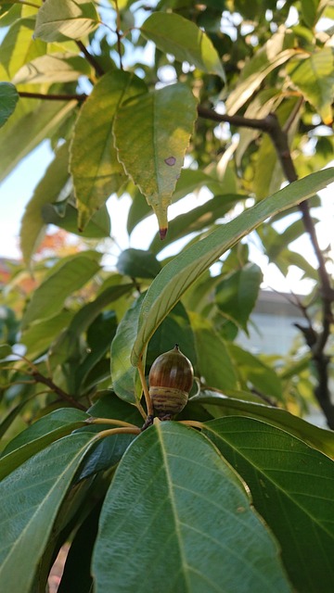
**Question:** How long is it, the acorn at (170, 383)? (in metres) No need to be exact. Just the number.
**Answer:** 0.02

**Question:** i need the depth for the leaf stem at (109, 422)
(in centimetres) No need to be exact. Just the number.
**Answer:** 27

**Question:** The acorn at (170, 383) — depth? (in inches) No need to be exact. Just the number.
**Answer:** 10

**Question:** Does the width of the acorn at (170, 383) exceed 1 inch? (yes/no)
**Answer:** no

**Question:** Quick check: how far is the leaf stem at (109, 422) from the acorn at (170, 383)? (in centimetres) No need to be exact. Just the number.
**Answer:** 2

